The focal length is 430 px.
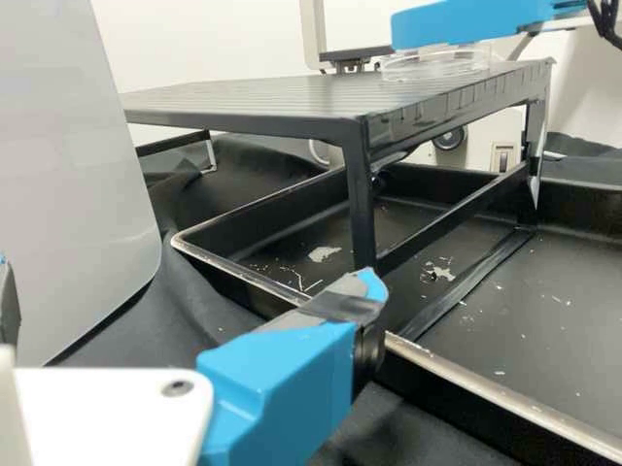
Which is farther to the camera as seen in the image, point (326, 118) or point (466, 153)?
point (466, 153)

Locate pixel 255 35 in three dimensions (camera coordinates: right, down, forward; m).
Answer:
(-0.126, -0.467, 1.027)

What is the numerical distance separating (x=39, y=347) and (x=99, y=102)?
18.0 cm

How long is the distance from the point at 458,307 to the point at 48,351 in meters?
0.291

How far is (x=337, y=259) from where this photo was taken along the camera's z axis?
16.15 inches

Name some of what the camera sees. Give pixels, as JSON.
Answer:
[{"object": "dish", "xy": [434, 66]}]

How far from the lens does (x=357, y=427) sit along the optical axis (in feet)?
0.752

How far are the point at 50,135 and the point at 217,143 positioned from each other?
0.539 metres

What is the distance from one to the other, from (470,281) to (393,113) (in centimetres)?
17.9

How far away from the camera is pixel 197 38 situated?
967mm

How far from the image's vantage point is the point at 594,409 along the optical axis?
0.229 m

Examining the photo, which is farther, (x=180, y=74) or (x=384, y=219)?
(x=180, y=74)

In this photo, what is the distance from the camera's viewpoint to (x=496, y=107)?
30.2 centimetres

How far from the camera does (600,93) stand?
612 millimetres

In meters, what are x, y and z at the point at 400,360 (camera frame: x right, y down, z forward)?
(0.047, 0.064, 0.222)

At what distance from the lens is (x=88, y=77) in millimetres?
319

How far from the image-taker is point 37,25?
280 millimetres

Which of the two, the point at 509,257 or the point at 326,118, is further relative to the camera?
the point at 509,257
